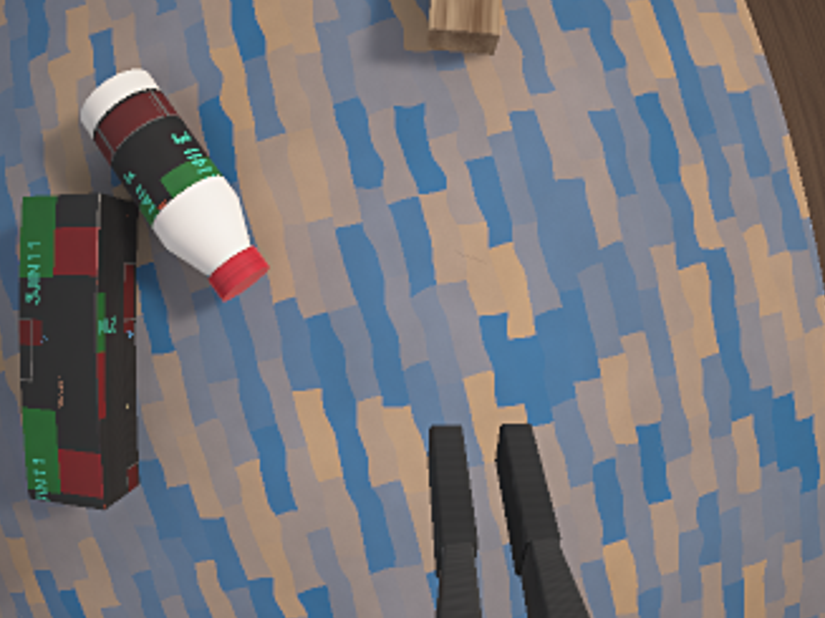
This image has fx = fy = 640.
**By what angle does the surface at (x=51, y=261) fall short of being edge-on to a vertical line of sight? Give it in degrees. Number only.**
90

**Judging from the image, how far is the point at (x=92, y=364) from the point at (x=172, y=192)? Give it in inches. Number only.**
3.8

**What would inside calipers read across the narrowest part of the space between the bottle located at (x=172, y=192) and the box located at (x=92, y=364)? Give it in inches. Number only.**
0.2

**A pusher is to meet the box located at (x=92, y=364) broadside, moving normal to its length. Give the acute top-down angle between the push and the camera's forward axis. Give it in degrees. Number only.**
88

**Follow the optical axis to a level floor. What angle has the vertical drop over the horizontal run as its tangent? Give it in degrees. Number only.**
88

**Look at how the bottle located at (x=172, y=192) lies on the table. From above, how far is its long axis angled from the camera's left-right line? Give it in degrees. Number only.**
53

